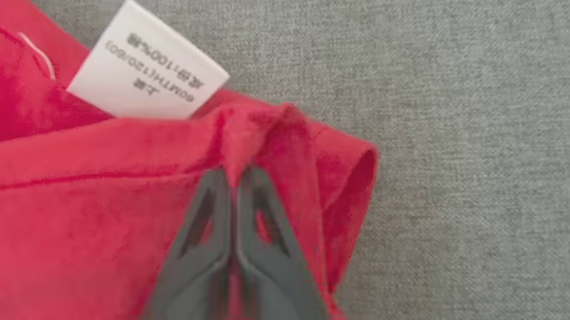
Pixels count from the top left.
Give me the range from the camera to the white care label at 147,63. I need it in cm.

10.4 centimeters from the camera.

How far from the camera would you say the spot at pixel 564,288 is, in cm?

Around 12.4 centimeters.

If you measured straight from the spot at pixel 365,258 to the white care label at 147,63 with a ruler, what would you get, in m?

About 0.074 meters apart.

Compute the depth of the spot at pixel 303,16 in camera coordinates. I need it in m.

Its depth is about 0.144 meters.

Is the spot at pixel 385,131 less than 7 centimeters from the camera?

no

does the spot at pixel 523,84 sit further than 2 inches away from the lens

yes

